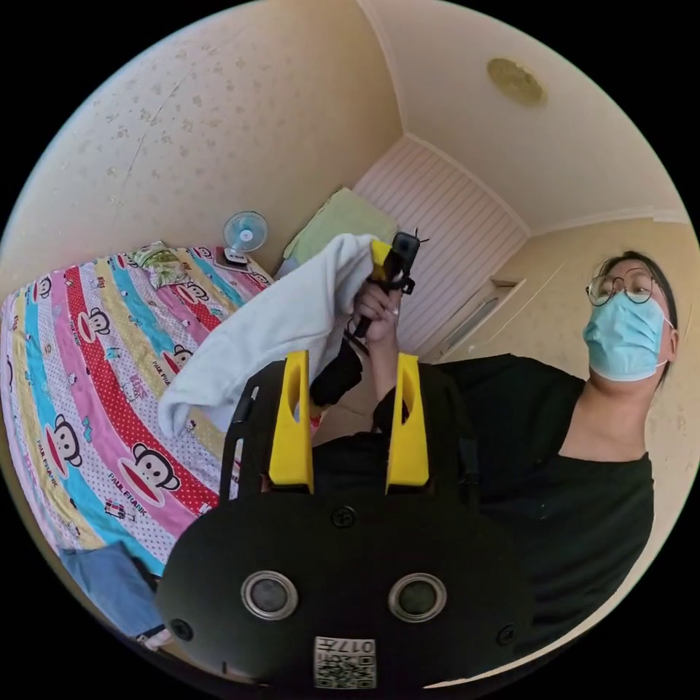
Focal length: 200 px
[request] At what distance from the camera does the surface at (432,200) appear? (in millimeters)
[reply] 1873 millimeters
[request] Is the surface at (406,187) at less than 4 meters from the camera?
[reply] Yes
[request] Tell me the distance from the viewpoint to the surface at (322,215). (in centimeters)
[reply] 200.1 centimeters
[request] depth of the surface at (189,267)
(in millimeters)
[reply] 976 millimeters
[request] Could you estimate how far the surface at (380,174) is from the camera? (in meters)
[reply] 1.885 meters
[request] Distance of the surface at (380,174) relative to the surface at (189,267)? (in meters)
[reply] 2.336 meters
